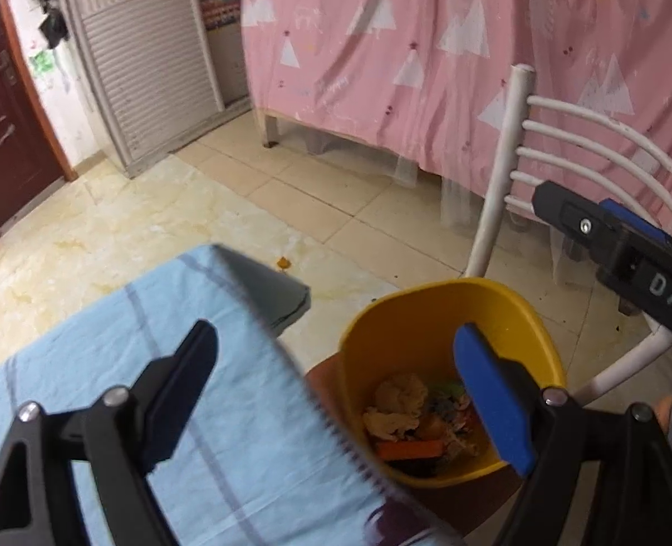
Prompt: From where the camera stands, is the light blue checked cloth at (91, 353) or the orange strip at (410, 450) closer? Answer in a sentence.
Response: The light blue checked cloth sits closer.

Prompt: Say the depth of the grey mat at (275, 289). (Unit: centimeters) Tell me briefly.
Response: 41.3 cm, roughly.

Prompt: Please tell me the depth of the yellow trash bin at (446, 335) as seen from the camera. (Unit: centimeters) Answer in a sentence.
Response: It's 44.5 cm away.

